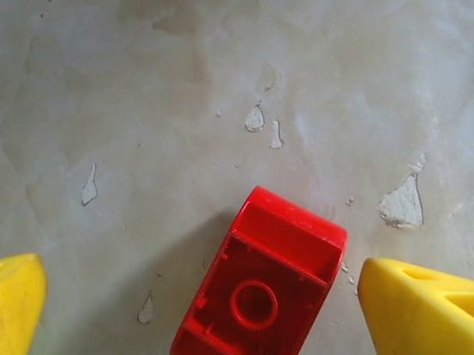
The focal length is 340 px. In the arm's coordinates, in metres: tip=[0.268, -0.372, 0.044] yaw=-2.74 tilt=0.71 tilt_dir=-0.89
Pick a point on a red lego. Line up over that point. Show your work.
Red lego: pixel (261, 286)
Going straight down, the gripper lands at: (207, 271)
Error right in the picture ≈ 0.016 m
Error up in the picture ≈ -0.003 m
Picture right, in the arm's axes = (cos(yaw), sin(yaw)) = (cos(-2.74), sin(-2.74)) = (-0.920, -0.391)
Picture up, in the arm's axes = (-sin(yaw), cos(yaw)) = (0.391, -0.920)
Move = error right × picture right + error up × picture up = 0.016 × (-0.920, -0.391) + (-0.003) × (0.391, -0.920) = (-0.016, -0.003) m
Target = tip + move = (0.268, -0.372) + (-0.016, -0.003) = (0.252, -0.375) m
Length of the move = √((-0.016)² + (-0.003)²) = 0.016 m
Lined up already (within 0.02 m)? 0.016 < 0.02, so yes
